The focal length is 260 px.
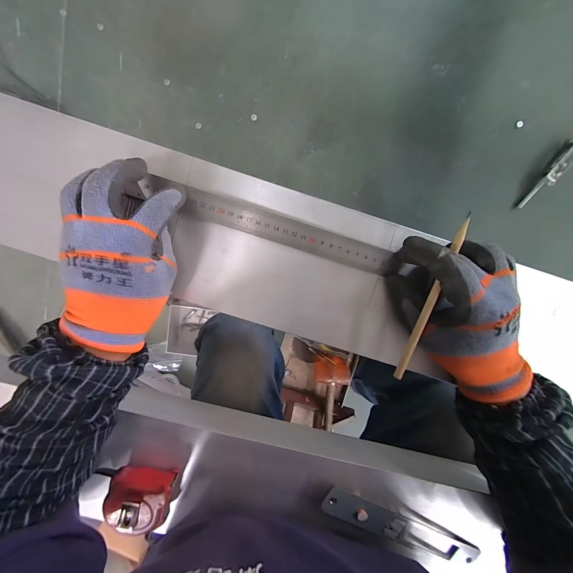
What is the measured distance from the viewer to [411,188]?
820mm

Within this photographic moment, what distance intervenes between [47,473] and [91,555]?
0.275 feet

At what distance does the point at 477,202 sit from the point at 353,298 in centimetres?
79.6

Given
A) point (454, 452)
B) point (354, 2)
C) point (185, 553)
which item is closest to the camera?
point (185, 553)

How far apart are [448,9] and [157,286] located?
1122mm

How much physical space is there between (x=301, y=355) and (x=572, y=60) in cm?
153.0

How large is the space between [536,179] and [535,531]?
983 millimetres

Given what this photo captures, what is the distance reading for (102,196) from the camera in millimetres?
201

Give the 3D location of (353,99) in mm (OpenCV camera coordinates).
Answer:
(206, -573, 787)

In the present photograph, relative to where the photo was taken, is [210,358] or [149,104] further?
[149,104]

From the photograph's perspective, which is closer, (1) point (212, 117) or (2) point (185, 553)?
(2) point (185, 553)

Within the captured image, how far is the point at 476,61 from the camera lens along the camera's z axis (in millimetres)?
789

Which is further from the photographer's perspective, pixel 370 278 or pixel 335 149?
pixel 335 149

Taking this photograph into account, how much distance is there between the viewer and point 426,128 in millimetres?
814

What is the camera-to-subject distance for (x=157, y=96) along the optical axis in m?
0.803

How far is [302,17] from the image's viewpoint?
778 mm

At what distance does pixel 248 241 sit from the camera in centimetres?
27.7

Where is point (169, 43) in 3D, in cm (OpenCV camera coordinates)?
(-35.7, -74.1, 78.4)

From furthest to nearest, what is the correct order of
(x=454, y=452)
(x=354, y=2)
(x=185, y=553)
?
1. (x=354, y=2)
2. (x=454, y=452)
3. (x=185, y=553)

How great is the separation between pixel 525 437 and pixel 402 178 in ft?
2.554

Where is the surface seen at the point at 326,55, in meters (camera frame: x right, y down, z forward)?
(0.118, -0.691, 0.769)

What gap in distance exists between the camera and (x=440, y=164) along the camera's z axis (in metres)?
0.815

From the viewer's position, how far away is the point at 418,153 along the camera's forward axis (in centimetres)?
81.8
